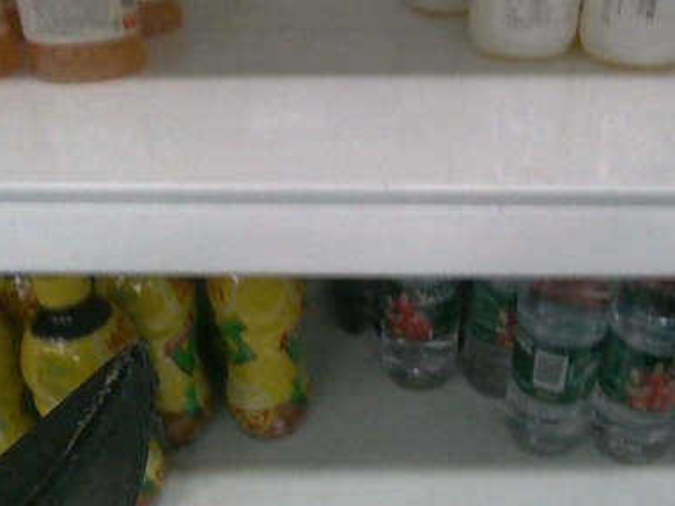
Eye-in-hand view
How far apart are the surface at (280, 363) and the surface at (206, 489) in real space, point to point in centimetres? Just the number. 10.9
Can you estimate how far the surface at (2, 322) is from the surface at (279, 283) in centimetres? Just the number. 17.2
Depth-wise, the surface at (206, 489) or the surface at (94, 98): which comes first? surface at (94, 98)
